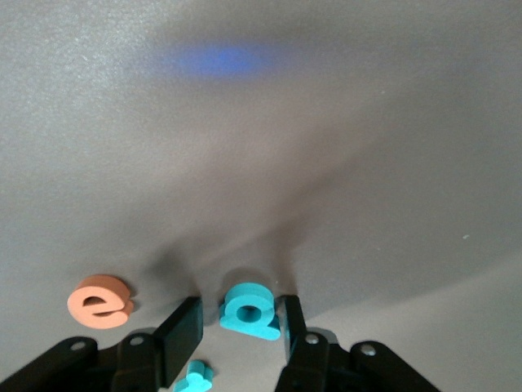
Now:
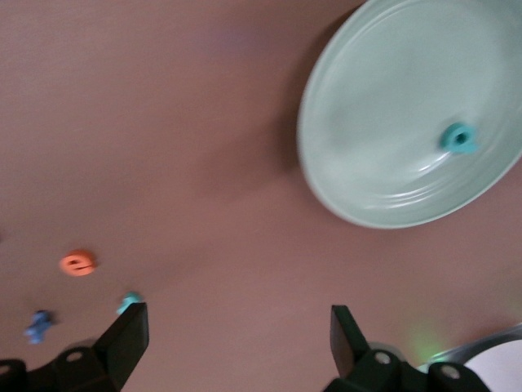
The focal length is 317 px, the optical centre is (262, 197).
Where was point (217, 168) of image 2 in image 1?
[429, 80]
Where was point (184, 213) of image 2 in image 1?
[334, 193]
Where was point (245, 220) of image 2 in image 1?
[456, 210]
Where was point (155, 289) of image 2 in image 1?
[246, 355]
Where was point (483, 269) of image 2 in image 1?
out of view
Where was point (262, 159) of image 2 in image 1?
out of view
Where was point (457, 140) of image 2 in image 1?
out of view
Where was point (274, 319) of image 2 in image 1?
out of view
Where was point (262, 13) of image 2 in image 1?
out of view
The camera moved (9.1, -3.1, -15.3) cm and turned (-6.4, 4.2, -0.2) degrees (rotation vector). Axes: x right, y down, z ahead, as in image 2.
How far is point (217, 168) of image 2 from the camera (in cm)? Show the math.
Match in image 1: (429, 80)
Lens distortion: small
Without the rotation = (429, 80) rotated by (6.4, -4.2, 0.2) degrees = (408, 44)
Shift in x = 408 - 217 = 191 px
Pixels from centre = 408 - 262 = 146 px
Depth = (focal length * move right - pixels from centre * move ahead) / shift = (317 * 9.1 - 146 * (-15.3)) / 191 = (2884.7 - (-2233.8)) / 191 = 5118.5 / 191 = 26.8 cm
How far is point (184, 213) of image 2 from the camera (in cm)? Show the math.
Match in image 1: (334, 193)
Lens distortion: small
Without the rotation = (334, 193) rotated by (6.4, -4.2, 0.2) degrees = (310, 158)
Shift in x = 310 - 184 = 126 px
Pixels from centre = 310 - 262 = 48 px
Depth = (focal length * move right - pixels from centre * move ahead) / shift = (317 * 9.1 - 48 * (-15.3)) / 126 = (2884.7 - (-734.4)) / 126 = 3619.1 / 126 = 28.7 cm
